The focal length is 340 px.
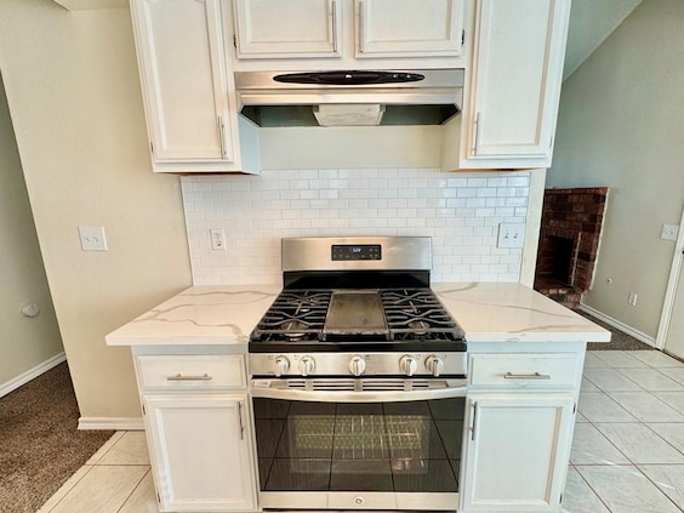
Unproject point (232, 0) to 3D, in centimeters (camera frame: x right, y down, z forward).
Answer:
(-41, -97, 132)

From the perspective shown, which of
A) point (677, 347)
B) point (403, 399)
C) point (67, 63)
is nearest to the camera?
point (403, 399)

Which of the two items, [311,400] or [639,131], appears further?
[639,131]

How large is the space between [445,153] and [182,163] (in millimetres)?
1204

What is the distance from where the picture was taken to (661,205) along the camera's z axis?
2960 mm

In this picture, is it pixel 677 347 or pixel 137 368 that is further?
pixel 677 347

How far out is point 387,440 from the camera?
1.22 m

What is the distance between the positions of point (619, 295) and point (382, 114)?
136 inches

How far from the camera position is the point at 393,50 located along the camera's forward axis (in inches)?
51.7

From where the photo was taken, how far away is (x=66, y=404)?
239 cm

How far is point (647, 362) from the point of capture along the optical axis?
2.78m

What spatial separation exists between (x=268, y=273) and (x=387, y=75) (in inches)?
44.1

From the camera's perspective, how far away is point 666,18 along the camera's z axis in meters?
2.91

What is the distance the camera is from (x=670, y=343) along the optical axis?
2.89 metres

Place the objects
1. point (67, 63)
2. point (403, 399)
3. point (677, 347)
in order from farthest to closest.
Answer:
point (677, 347) > point (67, 63) > point (403, 399)

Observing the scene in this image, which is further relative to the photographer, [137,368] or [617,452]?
[617,452]

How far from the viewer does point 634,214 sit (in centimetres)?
323

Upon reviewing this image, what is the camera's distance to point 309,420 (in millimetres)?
1198

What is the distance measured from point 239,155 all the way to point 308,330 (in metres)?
0.79

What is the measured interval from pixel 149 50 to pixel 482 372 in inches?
70.3

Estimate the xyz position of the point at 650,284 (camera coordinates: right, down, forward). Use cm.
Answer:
(288, 26, 307)

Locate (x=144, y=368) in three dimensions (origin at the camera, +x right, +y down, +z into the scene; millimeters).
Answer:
(-742, 423, 1288)

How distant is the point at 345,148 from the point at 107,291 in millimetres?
1545
